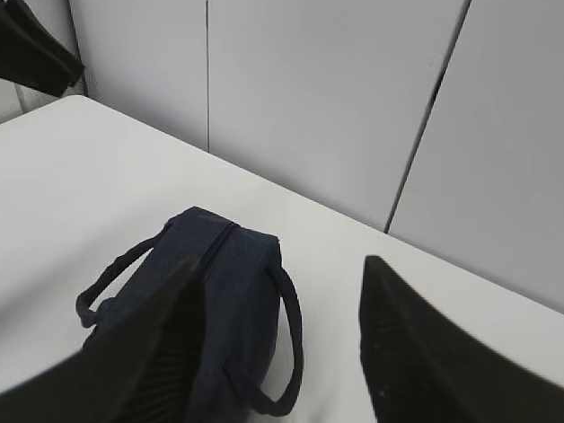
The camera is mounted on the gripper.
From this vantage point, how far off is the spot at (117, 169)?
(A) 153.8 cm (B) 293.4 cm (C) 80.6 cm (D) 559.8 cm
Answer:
C
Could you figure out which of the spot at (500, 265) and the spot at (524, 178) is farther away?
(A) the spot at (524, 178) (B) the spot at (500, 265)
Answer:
B
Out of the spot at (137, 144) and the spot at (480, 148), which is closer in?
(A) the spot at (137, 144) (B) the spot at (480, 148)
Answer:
B
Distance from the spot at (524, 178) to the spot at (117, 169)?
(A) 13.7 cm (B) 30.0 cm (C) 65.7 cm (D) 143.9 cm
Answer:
C
